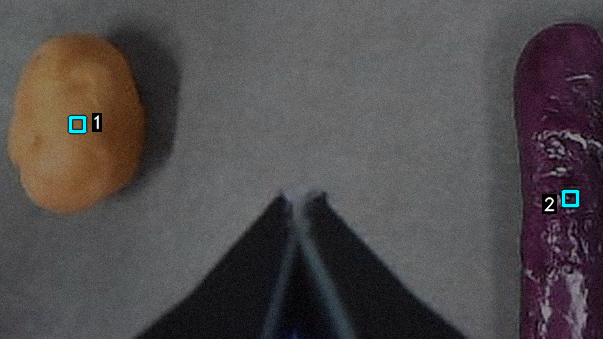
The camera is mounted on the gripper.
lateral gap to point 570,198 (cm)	10 to the right
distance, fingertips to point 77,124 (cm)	29
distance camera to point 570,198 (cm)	31
